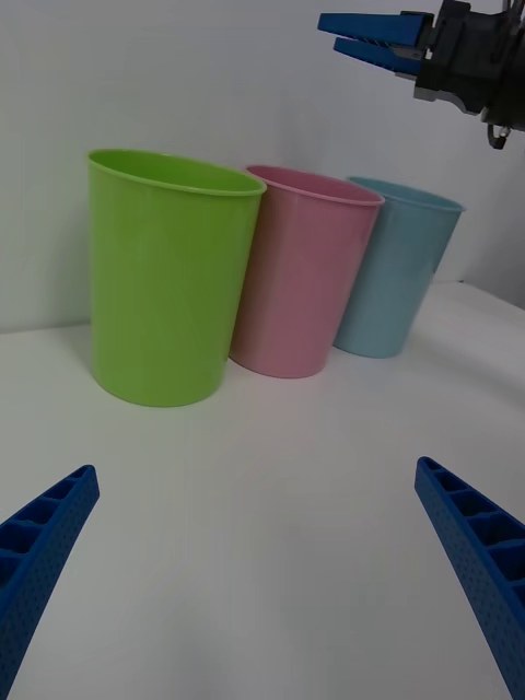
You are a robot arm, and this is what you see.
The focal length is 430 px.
Straight-line distance, the green bin near (164, 286) to the spot at (237, 584): 23.2 centimeters.
From the lens, the green bin near (164, 286) is about 35.7 centimeters away.
By my estimate, the spot at (237, 584) is 29.1 centimeters from the camera.
